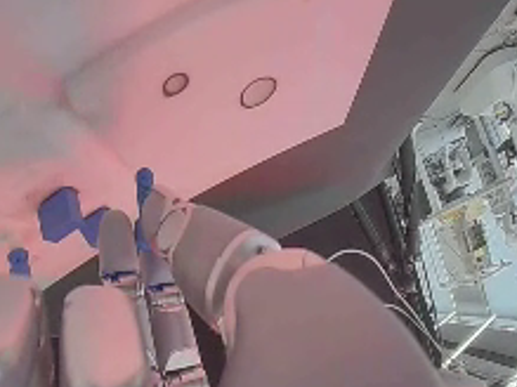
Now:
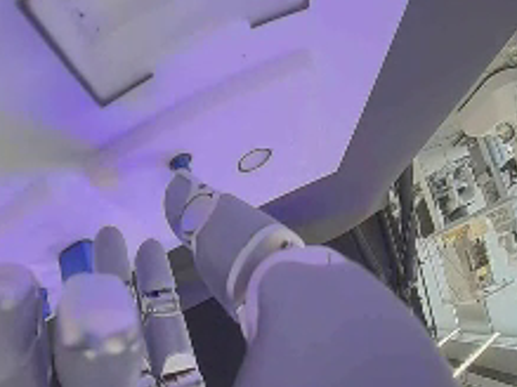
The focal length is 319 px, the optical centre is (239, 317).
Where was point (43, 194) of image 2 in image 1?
[19, 123]
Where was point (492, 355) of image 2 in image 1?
[490, 337]
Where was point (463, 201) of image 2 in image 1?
[460, 183]
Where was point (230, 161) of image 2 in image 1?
[232, 92]
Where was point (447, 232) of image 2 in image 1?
[444, 213]
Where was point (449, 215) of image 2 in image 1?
[446, 197]
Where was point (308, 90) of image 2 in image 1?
[318, 11]
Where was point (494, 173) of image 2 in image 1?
[491, 154]
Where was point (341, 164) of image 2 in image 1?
[348, 115]
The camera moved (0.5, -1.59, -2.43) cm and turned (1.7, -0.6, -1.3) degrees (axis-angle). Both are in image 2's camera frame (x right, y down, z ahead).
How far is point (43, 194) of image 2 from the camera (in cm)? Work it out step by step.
Match in image 1: (19, 123)
Lens distortion: too large to triangulate
Depth ≈ 12.9 cm
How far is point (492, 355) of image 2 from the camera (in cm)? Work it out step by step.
Match in image 1: (490, 337)
Lens distortion: too large to triangulate
Depth ≈ 347.1 cm
